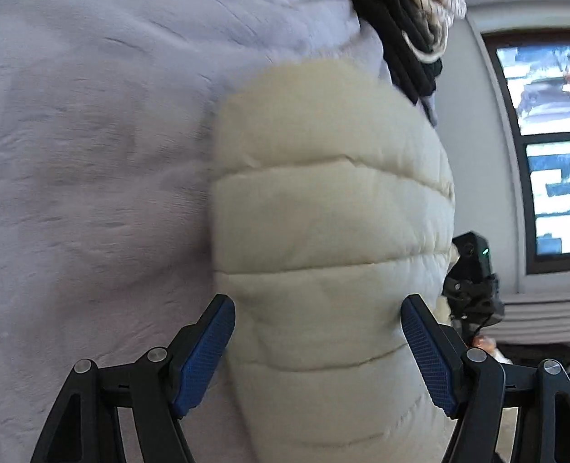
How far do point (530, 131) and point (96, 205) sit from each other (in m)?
1.668

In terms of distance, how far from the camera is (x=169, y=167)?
14.4 cm

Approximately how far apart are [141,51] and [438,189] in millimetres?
199

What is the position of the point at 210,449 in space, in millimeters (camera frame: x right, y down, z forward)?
(-54, 142, 139)

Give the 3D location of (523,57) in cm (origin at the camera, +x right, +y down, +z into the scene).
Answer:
(132.2, -99.9, 92.0)

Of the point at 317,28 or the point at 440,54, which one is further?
the point at 440,54

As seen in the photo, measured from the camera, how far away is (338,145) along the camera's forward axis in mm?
116

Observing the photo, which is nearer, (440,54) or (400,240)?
(400,240)

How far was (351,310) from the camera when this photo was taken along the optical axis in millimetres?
114

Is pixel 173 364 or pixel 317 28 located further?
pixel 317 28

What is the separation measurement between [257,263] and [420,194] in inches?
3.64

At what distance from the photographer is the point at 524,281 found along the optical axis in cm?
94.7

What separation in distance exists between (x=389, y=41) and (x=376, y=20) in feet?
0.170

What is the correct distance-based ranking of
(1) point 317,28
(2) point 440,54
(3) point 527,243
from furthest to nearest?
(3) point 527,243 → (2) point 440,54 → (1) point 317,28

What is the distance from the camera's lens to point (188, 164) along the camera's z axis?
0.502ft

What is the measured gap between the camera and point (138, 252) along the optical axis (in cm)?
12.7

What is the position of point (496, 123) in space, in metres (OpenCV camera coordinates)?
(0.986, -0.514, 0.976)

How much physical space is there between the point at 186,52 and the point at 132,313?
15.8cm

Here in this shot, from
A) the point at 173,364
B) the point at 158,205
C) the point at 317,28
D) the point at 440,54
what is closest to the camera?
the point at 173,364

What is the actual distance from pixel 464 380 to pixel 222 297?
9.5cm

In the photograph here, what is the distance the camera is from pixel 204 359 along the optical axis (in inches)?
3.40

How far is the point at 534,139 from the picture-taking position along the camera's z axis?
910mm

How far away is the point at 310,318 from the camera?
0.375 ft
